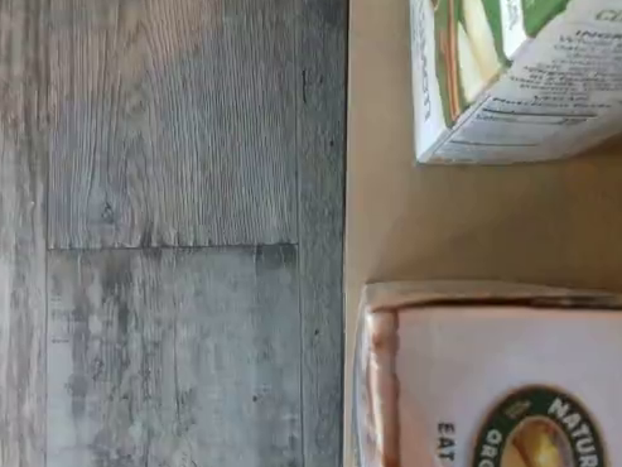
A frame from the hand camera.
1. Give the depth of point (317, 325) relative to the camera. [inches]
15.7 in or so.
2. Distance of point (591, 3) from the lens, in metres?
0.132 m.
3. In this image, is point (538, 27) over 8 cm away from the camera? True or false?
true
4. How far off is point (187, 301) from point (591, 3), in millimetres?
Just about 303 mm.
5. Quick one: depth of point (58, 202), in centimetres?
Roughly 40.9 cm from the viewpoint.
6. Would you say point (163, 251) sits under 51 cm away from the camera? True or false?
true
